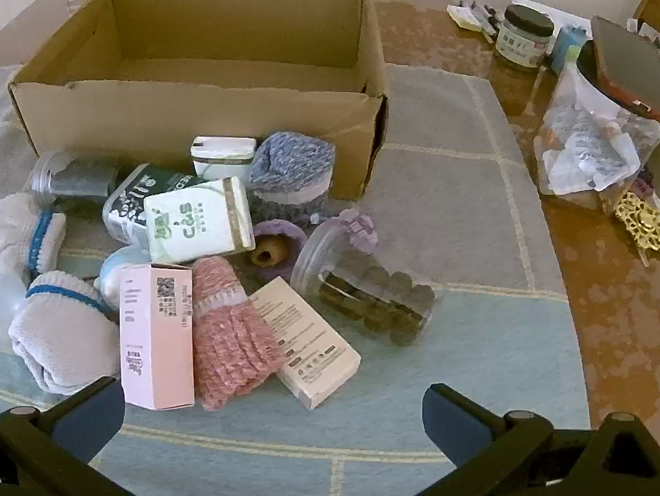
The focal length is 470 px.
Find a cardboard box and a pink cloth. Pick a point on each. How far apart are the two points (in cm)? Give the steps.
Cardboard box: at (157, 295), depth: about 24.6 cm
Pink cloth: at (236, 351), depth: about 24.9 cm
Gap across the image: about 5.2 cm
Depth gap = 24.9 - 24.6 = 0.3 cm
Total distance = sqrt(gap across the image^2 + depth gap^2) = sqrt(5.2^2 + 0.3^2) = 5.2 cm
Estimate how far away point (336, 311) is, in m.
0.31
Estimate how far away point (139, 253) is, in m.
0.29
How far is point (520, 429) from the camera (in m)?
0.08
